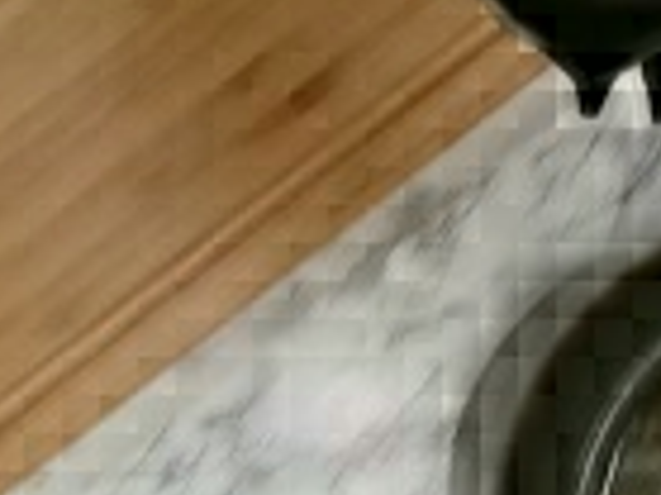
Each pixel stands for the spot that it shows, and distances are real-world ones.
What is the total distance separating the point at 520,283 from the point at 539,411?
0.13 metres

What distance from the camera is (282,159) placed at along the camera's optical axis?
1.444 ft

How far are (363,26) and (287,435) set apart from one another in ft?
0.41

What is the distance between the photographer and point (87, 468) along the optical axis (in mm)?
448

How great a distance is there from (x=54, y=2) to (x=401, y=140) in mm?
110

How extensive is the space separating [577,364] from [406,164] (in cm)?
13.6

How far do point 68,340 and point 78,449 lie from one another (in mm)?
37

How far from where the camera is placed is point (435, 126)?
44.3 centimetres

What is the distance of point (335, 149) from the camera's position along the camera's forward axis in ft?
1.45

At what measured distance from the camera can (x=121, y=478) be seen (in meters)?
0.45

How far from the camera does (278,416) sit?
450mm

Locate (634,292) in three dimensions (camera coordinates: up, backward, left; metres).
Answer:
(-0.010, -0.324, -0.068)

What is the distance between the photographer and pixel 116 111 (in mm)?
440

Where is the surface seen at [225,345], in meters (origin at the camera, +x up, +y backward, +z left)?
(-0.030, -0.452, 0.032)

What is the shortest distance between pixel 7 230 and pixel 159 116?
0.06 metres

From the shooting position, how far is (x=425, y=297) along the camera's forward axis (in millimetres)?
453

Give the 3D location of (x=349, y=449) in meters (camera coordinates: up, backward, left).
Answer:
(-0.062, -0.449, -0.006)

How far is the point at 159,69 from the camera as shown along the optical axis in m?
0.44
